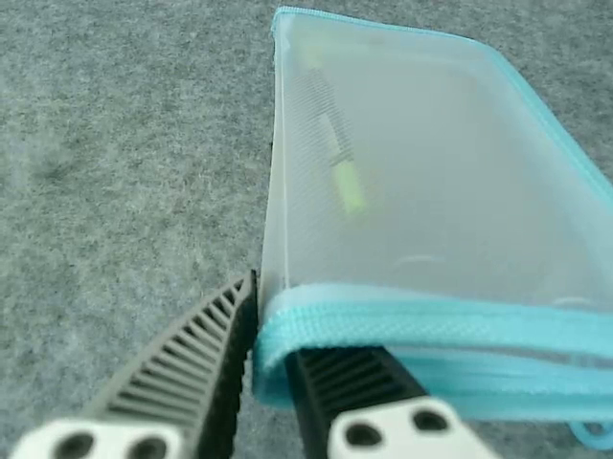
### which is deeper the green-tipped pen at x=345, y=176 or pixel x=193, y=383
I'd go with the green-tipped pen at x=345, y=176.

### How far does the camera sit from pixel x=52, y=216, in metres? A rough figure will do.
About 0.19 metres from the camera.

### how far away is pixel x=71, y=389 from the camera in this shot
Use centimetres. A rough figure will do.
Estimated at 16 centimetres.

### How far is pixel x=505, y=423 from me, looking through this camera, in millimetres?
Close to 162 millimetres.

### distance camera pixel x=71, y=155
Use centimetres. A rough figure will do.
Roughly 20 centimetres from the viewpoint.

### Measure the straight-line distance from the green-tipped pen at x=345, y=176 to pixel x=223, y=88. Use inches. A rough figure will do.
About 4 inches.

